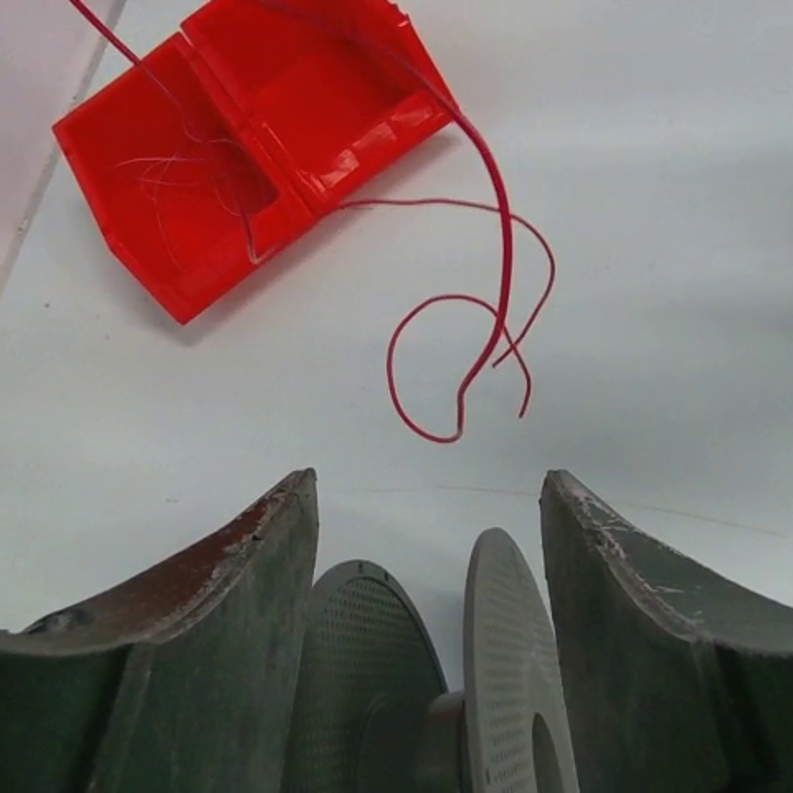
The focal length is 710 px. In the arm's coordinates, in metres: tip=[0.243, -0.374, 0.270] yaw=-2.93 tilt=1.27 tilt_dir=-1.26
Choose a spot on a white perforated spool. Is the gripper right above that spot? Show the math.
White perforated spool: at (512, 660)
Where the gripper would land: (584, 606)
Error right in the picture ≈ -0.011 m
Error up in the picture ≈ -0.030 m
Picture right, in the arm's axes = (cos(yaw), sin(yaw)) = (cos(-2.93), sin(-2.93)) = (-0.978, -0.210)
Picture up, in the arm's axes = (-sin(yaw), cos(yaw)) = (0.210, -0.978)
Move = error right × picture right + error up × picture up = -0.011 × (-0.978, -0.210) + (-0.030) × (0.210, -0.978) = (0.004, 0.032) m
New position = tip + move = (0.243, -0.374) + (0.004, 0.032) = (0.247, -0.342) m
Length of the move = √(0.004² + 0.032²) = 0.032 m
Lined up (within 0.02 m)? 0.032 ≥ 0.02, so no
